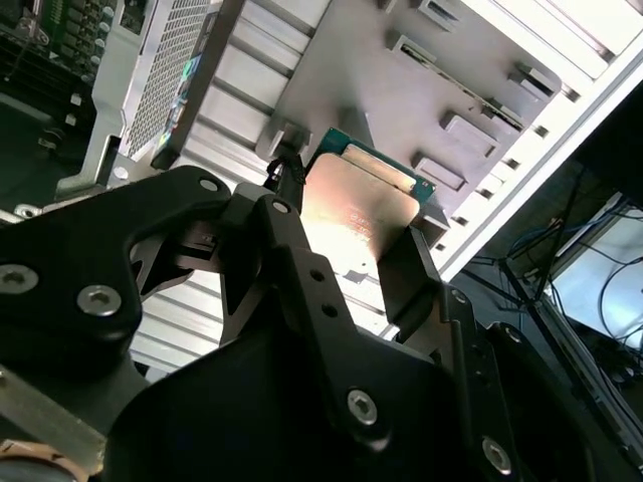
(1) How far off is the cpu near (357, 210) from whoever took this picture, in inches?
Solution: Approximately 6.0 inches.
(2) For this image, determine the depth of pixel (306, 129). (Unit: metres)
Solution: I'd say 0.383 metres.
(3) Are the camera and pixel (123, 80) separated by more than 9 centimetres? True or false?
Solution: true
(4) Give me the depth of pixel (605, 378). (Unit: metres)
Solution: 1.038 metres.
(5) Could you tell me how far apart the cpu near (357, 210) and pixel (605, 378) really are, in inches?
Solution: Around 47.8 inches, point to point.
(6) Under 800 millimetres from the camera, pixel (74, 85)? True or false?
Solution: true
